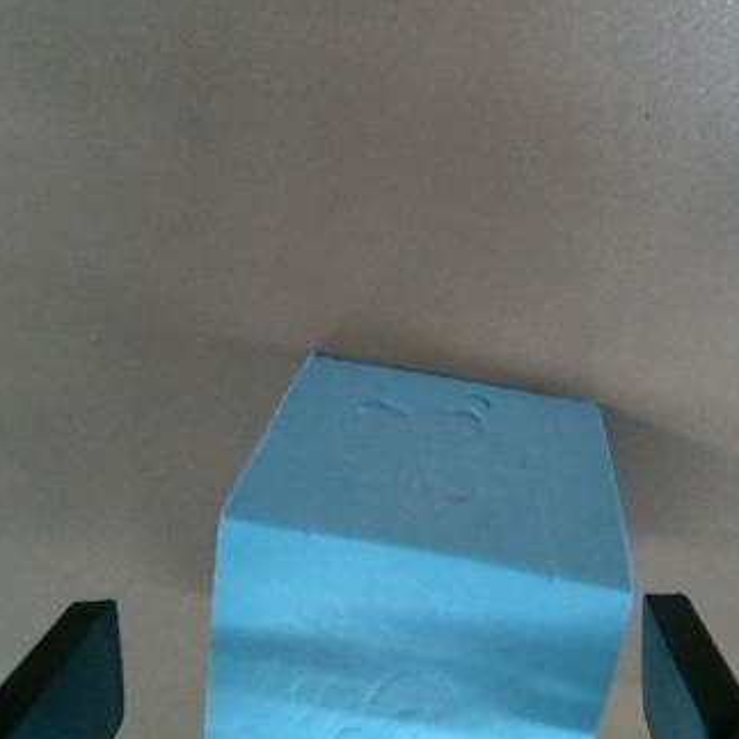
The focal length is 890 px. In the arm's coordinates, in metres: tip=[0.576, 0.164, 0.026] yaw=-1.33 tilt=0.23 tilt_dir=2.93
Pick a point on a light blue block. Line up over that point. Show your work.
Light blue block: pixel (422, 605)
Spot straight below the gripper: (382, 611)
Offset right in the picture ≈ 0.011 m
Offset up in the picture ≈ 0.025 m
Picture right, in the arm's axes = (cos(yaw), sin(yaw)) = (cos(-1.33), sin(-1.33)) = (0.238, -0.971)
Picture up, in the arm's axes = (-sin(yaw), cos(yaw)) = (0.971, 0.238)
Move = offset right × picture right + offset up × picture up = 0.011 × (0.238, -0.971) + 0.025 × (0.971, 0.238) = (0.027, -0.005) m
New position = tip + move = (0.576, 0.164) + (0.027, -0.005) = (0.603, 0.159) m
Length of the move = √(0.027² + (-0.005)²) = 0.027 m
Already lined up (within 0.02 m)? 0.027 ≥ 0.02, so no
